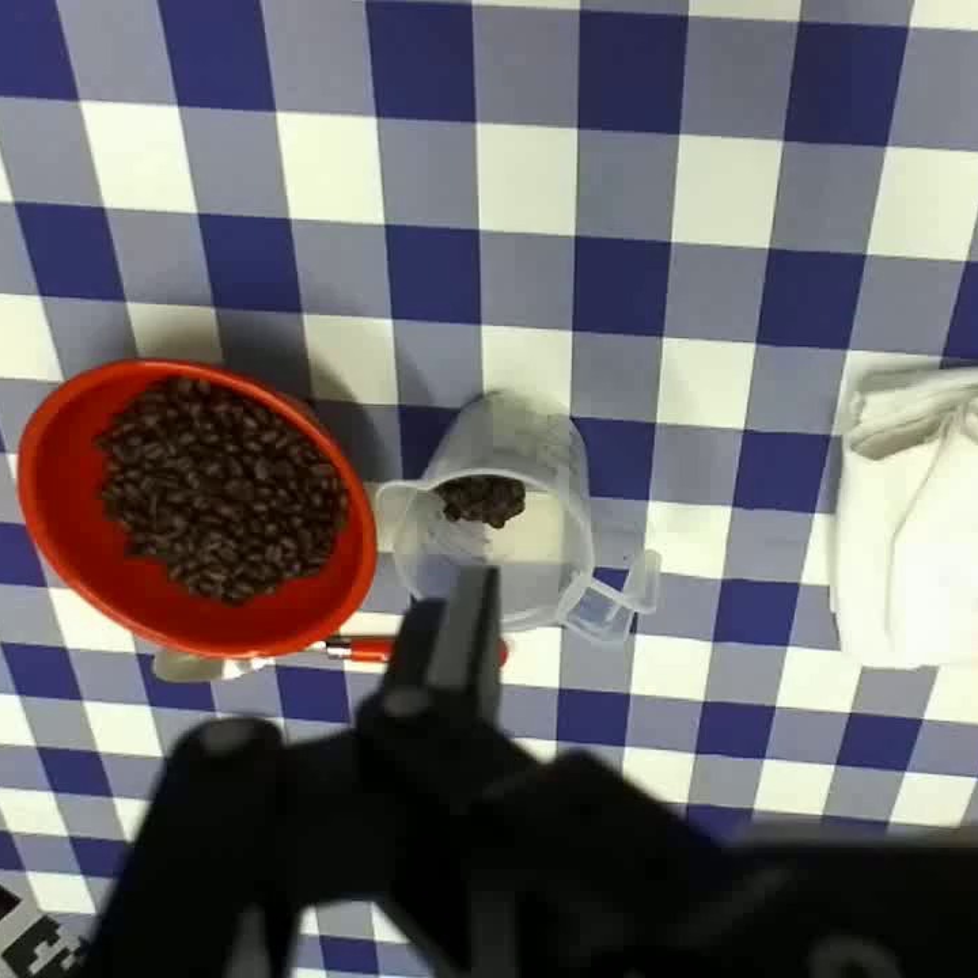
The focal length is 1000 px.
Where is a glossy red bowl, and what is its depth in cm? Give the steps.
Position in the image: (67, 469)
Edges: (26, 424), (364, 593)
Size in pixels = √((364 − 26)² + (593 − 424)²) = 378 px
Real size ≈ 16.2 cm
Depth = focal length × real size ÷ size in pixels = 1000 × 16.2 ÷ 378 = 42.9 cm
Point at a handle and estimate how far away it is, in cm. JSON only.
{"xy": [644, 584], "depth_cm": 51.2}
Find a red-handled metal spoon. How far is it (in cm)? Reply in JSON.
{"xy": [360, 649], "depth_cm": 55.2}
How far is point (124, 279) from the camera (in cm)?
44.4
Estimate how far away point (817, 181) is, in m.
0.399
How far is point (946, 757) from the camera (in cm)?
57.4
